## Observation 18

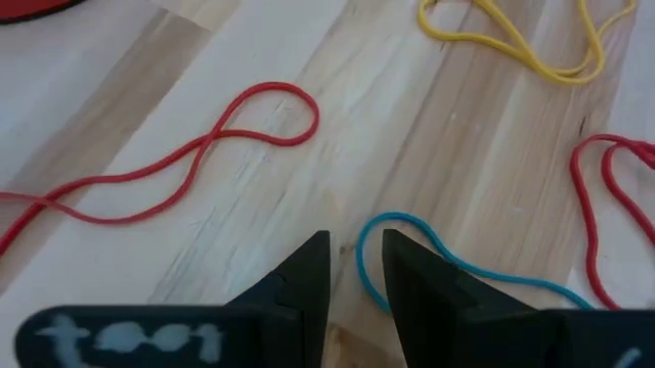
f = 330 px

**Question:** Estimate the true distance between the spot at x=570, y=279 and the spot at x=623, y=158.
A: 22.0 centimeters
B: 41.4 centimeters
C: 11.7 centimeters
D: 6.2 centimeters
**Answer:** D

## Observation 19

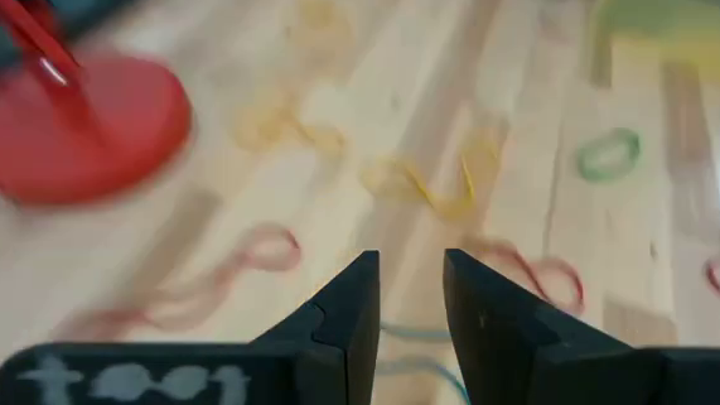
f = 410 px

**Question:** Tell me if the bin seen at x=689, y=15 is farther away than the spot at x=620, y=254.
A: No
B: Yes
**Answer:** B

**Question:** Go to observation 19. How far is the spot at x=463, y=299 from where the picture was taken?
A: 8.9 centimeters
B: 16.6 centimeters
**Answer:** A

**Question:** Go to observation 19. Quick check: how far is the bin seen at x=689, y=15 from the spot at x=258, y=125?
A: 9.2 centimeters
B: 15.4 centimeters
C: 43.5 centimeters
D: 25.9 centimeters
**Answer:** C

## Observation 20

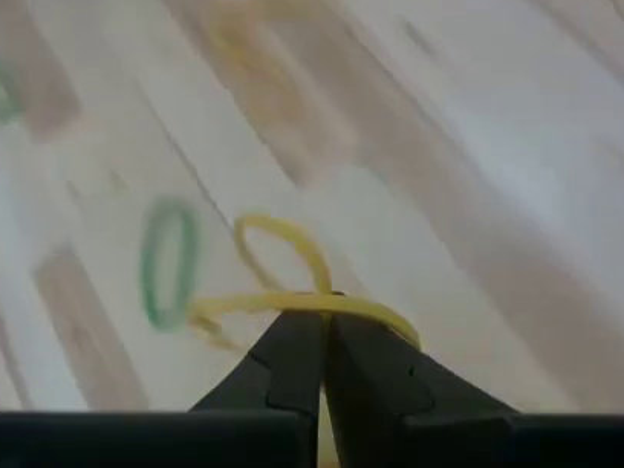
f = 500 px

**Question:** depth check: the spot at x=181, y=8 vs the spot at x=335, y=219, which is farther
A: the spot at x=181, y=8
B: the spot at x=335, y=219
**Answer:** A

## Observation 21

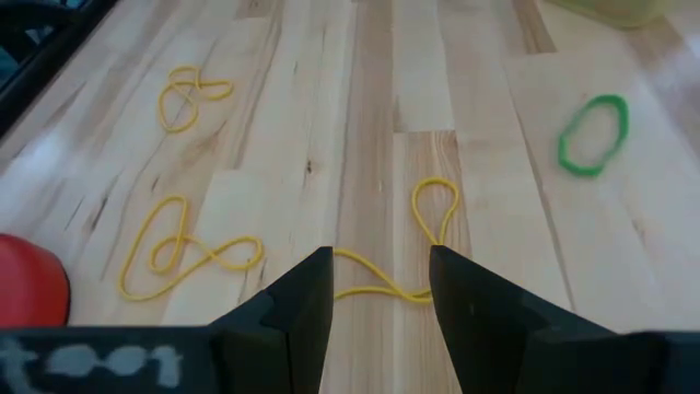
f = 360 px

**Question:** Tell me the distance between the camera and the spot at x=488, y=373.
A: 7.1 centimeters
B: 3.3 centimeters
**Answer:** A

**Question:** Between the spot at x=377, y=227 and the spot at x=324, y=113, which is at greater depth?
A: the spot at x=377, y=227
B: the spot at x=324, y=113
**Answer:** B

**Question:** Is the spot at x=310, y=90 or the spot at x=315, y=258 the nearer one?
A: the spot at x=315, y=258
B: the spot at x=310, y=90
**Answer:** A

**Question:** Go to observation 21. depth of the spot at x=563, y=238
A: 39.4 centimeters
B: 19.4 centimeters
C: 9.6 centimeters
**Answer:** B

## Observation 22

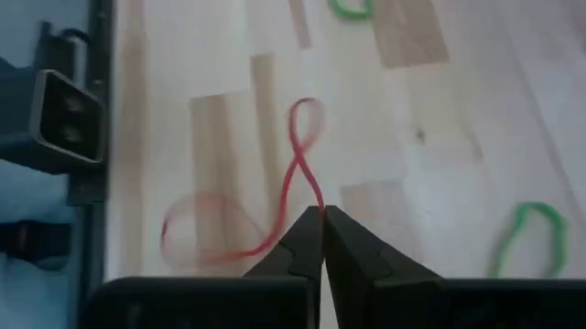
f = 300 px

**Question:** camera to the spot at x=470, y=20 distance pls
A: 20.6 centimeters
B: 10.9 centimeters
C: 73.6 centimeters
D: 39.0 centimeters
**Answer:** A

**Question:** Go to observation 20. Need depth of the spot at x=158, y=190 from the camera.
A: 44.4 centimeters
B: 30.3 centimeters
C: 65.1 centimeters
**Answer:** B

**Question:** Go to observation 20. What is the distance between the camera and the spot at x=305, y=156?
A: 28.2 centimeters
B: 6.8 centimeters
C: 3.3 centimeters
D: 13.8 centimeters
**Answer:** A

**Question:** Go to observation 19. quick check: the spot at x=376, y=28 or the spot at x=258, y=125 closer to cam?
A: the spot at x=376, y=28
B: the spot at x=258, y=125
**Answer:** B

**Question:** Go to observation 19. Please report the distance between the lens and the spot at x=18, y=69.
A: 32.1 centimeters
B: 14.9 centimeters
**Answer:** A

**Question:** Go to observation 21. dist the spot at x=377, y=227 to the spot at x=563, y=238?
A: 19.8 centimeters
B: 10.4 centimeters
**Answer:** B

